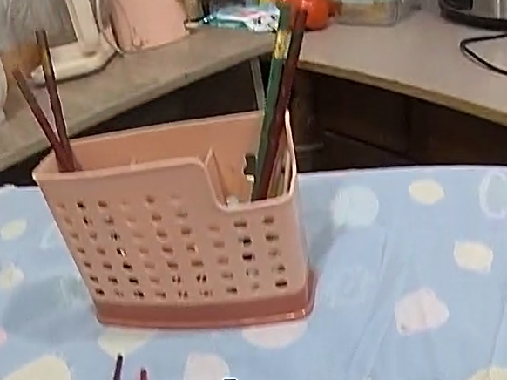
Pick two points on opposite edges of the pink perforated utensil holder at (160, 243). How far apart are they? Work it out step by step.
Actual size ≈ 16.0 cm
Edges: (157, 126), (188, 329)
Size in pixels = √((188 - 157)² + (329 - 126)²) = 205 px
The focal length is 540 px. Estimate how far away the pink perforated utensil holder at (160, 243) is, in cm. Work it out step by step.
Distance = focal length × actual size / size in pixels = 540 × 16.0 / 205 = 42.1 cm
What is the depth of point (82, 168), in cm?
43.3
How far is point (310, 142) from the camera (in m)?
1.083
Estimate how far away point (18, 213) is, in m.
0.630
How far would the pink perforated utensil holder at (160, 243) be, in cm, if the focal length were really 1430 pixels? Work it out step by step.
Distance = focal length × actual size / size in pixels = 1430 × 16.0 / 205 = 111.6 cm
